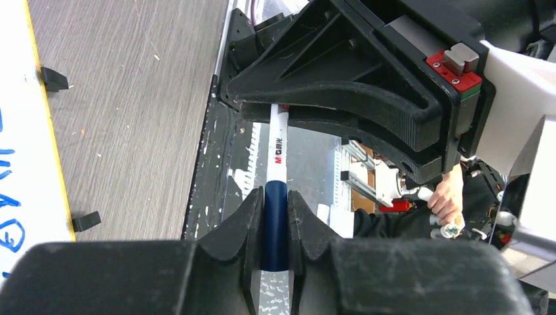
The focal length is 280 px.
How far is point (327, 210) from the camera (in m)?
0.733
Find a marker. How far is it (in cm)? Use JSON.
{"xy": [275, 214], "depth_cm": 12.9}
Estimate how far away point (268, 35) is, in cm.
44.1
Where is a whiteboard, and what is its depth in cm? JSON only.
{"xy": [35, 218], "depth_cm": 21.2}
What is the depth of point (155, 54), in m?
0.389
